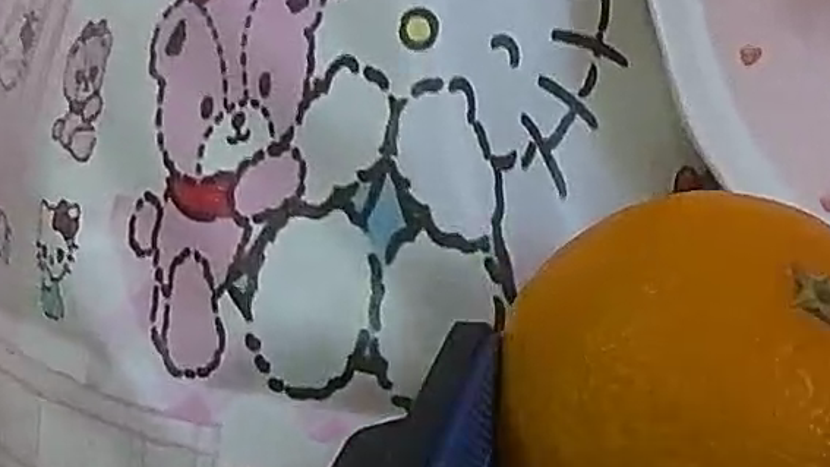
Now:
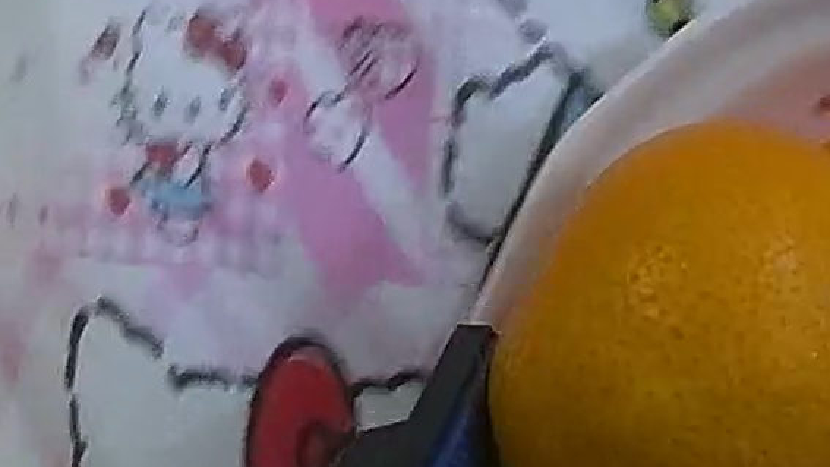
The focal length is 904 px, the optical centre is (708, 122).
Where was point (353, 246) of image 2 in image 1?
out of view
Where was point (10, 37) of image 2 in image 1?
out of view
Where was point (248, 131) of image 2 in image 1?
out of view
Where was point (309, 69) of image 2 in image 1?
out of view
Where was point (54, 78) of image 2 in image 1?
out of view
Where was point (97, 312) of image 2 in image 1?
out of view
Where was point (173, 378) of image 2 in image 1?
out of view
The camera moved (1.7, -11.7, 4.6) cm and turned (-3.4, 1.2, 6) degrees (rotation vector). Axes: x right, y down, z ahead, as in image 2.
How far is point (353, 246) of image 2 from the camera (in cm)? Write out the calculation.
Match in image 1: out of view, so can't triangulate
Estimated depth ≈ 14.1 cm
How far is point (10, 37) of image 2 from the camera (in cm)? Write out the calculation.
Match in image 1: out of view, so can't triangulate
Estimated depth ≈ 12.1 cm
